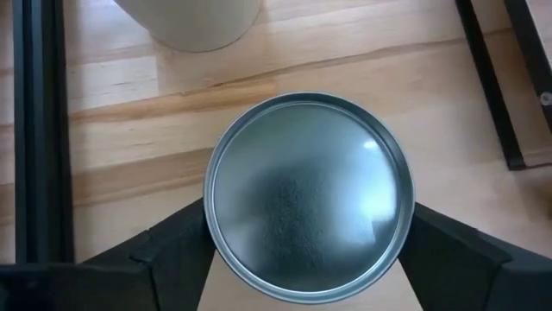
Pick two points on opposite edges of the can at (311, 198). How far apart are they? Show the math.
Real size: about 6.5 cm
Opposite edges: (204, 198), (413, 198)
Size in pixels = 413 - 204 = 209 px
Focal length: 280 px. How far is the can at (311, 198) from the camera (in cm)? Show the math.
Distance from the camera = focal length * real size / size in pixels = 280 * 6.5 / 209 = 8.7 cm
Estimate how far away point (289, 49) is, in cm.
20.5
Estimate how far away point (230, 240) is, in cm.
8.7
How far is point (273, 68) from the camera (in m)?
0.203
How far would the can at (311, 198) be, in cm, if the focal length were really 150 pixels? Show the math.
Distance from the camera = focal length * real size / size in pixels = 150 * 6.5 / 209 = 4.7 cm
